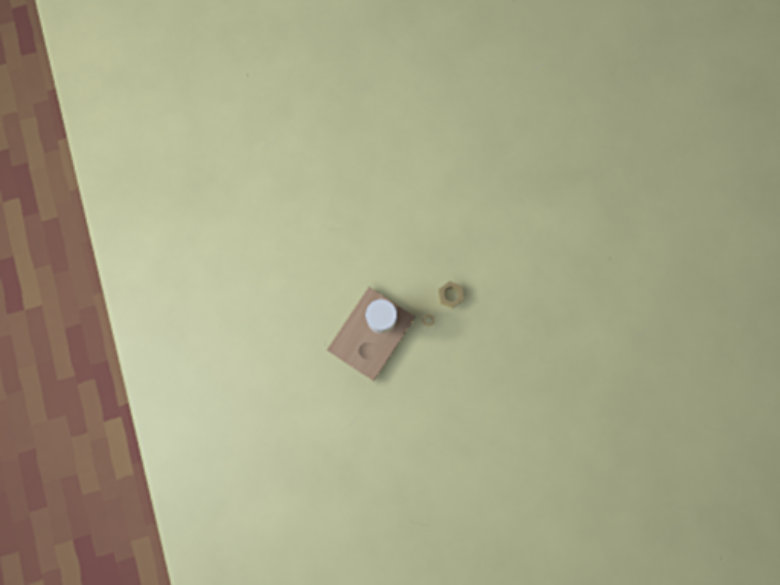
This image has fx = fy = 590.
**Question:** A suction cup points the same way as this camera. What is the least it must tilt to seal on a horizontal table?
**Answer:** around 9°

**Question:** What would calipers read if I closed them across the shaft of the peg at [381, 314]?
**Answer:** around 0.9in

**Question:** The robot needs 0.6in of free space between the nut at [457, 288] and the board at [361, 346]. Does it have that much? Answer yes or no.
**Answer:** yes

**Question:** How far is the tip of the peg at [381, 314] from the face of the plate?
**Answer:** around 1.5in

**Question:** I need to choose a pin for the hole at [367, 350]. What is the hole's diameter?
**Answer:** around 0.5in

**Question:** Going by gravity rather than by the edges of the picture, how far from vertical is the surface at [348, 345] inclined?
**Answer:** around 90°

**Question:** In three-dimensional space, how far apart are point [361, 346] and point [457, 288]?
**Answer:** around 3.6in

